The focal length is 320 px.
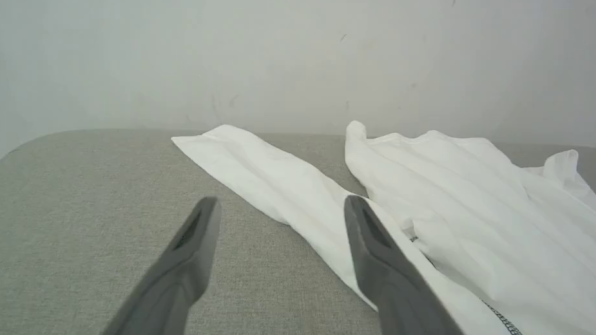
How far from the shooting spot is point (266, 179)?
36.0 centimetres

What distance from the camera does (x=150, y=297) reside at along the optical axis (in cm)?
6.6

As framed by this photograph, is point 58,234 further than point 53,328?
Yes

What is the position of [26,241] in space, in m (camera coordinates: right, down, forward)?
(-0.261, 0.071, 0.293)

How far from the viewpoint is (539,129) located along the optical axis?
2.273ft

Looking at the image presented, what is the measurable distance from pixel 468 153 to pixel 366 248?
36.1 centimetres

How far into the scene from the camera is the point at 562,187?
13.87 inches

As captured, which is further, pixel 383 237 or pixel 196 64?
pixel 196 64

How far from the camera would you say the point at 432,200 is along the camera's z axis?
32.4 centimetres

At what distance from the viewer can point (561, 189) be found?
1.133ft

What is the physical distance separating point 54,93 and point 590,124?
1128 millimetres

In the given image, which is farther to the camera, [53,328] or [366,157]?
[366,157]

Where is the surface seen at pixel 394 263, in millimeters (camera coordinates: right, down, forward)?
(24, 24, 80)

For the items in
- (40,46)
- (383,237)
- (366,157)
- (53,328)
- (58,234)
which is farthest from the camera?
(40,46)

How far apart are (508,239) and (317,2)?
43.6 cm

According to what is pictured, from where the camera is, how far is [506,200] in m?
0.325

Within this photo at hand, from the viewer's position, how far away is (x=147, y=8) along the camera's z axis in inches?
19.79

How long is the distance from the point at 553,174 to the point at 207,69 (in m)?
0.542

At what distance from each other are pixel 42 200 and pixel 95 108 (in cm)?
32.7

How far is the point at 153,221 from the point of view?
313mm

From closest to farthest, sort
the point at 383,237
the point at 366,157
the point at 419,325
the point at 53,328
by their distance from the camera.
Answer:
the point at 419,325
the point at 383,237
the point at 53,328
the point at 366,157

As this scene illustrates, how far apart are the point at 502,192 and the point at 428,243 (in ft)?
0.385

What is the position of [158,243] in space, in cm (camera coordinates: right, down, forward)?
(-13.0, 7.1, 29.1)
